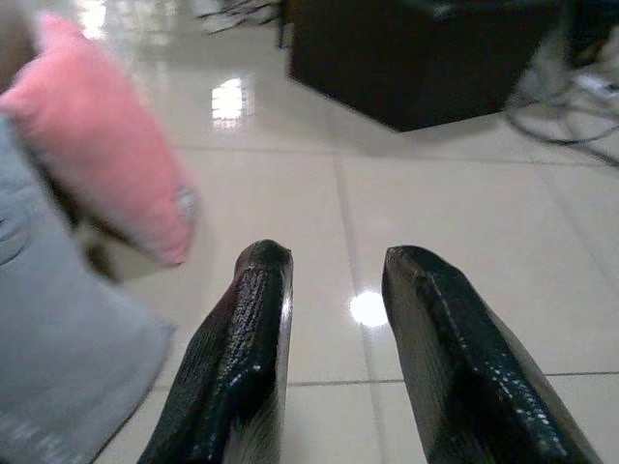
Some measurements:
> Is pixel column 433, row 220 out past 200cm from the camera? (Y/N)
N.
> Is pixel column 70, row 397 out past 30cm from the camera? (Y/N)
Y.
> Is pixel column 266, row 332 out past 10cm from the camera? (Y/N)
N.
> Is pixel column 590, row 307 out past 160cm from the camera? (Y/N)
N.
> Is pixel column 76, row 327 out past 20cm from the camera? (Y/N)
Y.
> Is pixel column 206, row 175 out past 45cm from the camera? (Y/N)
Y.
